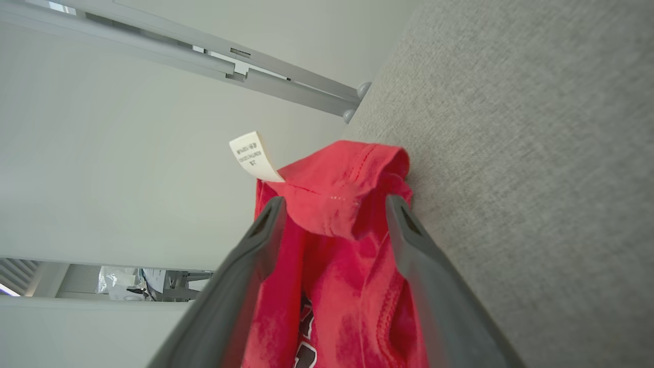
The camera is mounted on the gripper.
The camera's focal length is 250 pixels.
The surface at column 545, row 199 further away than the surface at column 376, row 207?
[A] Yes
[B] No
[B] No
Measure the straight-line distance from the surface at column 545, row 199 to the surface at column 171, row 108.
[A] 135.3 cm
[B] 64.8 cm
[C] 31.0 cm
[B] 64.8 cm
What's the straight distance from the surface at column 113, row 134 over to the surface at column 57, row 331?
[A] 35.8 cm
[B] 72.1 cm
[B] 72.1 cm
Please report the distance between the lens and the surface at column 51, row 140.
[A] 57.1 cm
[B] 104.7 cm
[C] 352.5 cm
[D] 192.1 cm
[A] 57.1 cm
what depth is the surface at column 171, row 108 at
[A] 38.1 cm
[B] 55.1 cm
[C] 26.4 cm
[B] 55.1 cm
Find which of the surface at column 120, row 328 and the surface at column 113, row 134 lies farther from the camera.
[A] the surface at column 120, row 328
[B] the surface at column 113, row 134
[A] the surface at column 120, row 328
